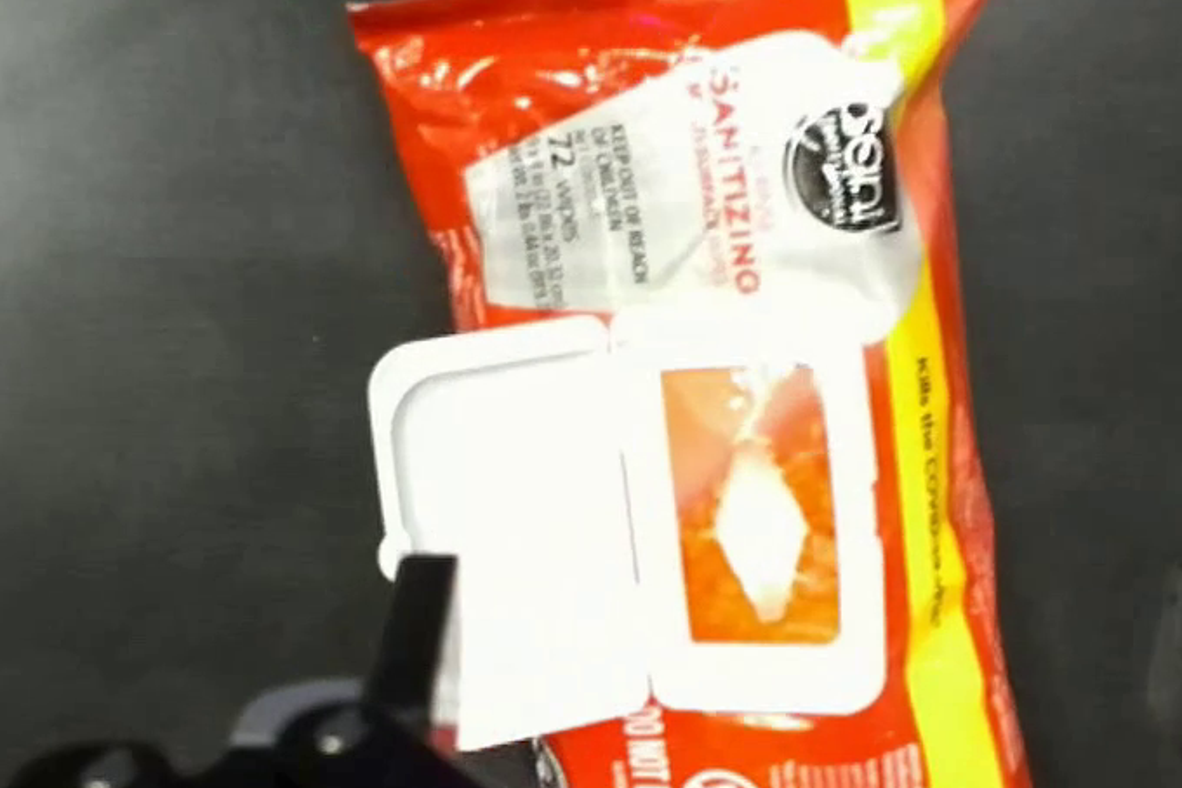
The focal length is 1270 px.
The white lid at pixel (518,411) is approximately 12.5 centimeters in width.
